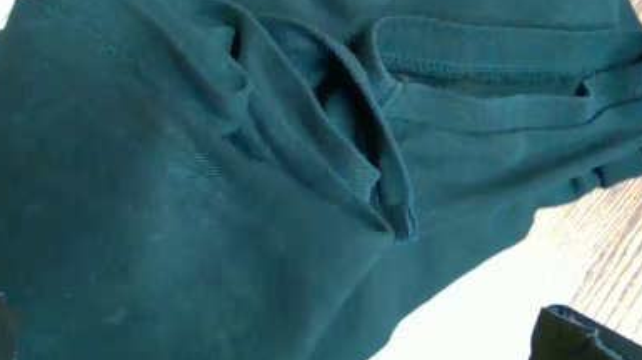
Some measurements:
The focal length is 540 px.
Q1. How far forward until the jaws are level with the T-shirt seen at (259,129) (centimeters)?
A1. 9.1 cm along the approach axis.

